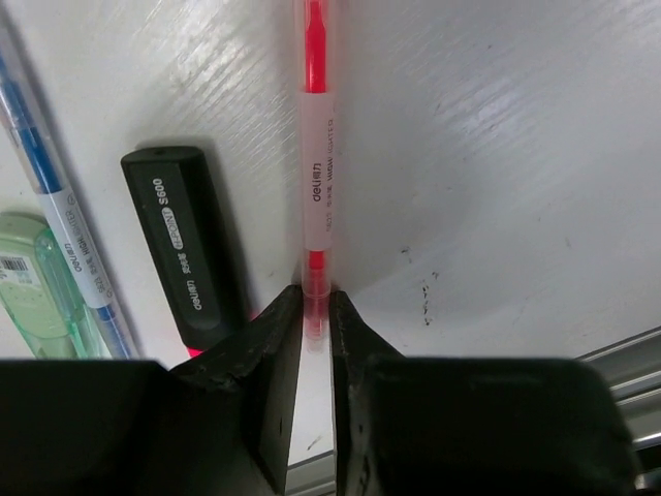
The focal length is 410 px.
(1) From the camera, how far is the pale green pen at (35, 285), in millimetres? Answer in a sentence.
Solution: The z-distance from the camera to the pale green pen at (35, 285) is 139 millimetres.
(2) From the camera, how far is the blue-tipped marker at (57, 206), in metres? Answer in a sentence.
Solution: Looking through the camera, the blue-tipped marker at (57, 206) is about 0.124 metres away.
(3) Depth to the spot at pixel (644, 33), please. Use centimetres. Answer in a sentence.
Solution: The spot at pixel (644, 33) has a depth from the camera of 9.4 centimetres.
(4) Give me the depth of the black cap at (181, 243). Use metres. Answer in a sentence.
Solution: The black cap at (181, 243) lies at roughly 0.124 metres from the camera.
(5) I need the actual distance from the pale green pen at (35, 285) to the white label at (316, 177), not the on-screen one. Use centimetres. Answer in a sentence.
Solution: From the pale green pen at (35, 285) to the white label at (316, 177) it is 10.6 centimetres.
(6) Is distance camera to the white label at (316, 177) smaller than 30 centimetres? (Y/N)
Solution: Y
